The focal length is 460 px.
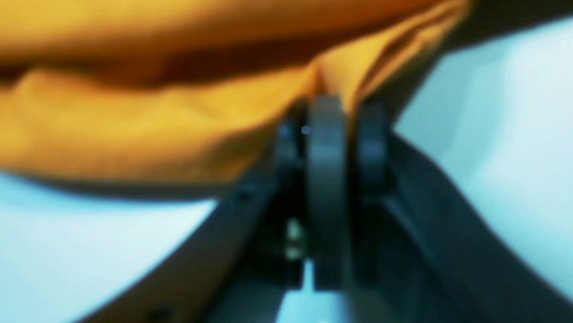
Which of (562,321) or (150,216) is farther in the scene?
(150,216)

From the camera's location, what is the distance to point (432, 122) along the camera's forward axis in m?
0.113

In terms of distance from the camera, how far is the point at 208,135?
4.53 inches

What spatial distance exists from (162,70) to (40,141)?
0.036 metres

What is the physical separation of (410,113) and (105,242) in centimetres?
9.1

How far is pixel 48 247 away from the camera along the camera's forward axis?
0.462ft

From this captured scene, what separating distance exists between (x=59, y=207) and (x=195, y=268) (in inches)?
3.60

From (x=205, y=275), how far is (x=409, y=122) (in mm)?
70

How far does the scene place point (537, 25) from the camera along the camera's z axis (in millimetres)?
109

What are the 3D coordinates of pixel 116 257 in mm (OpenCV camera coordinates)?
(-46, 27, 134)

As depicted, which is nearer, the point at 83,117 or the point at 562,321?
the point at 562,321

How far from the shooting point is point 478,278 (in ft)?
0.195

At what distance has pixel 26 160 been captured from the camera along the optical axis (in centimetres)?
13.2

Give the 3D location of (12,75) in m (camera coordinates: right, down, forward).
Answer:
(-0.079, -0.025, 0.144)

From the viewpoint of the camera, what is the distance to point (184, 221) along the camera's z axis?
12.7cm

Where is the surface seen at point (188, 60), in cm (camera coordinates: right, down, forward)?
(-2.7, -2.8, 13.1)

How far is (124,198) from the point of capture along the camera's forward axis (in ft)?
0.445

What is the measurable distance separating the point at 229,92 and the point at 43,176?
0.210 feet

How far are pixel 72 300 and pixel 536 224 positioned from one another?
125 mm

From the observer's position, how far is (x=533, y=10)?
11.0 cm
